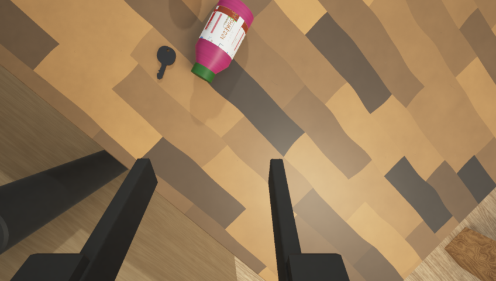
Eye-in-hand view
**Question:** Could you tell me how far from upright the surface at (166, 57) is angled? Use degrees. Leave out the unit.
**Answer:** 90

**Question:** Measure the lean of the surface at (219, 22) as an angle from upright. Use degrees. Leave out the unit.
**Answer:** 71

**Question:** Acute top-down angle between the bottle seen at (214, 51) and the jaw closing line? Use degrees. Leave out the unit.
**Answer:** 61

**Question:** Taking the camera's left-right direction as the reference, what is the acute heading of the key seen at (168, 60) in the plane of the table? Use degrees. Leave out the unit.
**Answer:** 68

